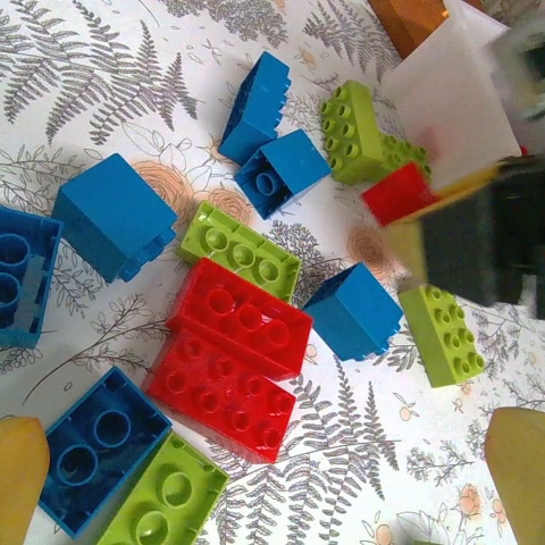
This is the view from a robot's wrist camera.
If the photo were flipped upside down, which of the blue brick near x=118, y=221 or the green lego near x=168, y=505 would end up nearer the top edge?
[1] the blue brick
[2] the green lego
2
If this image were split down the middle into two tiles, which tile would lack the green lego near x=168, y=505, left or right?
[1] left
[2] right
2
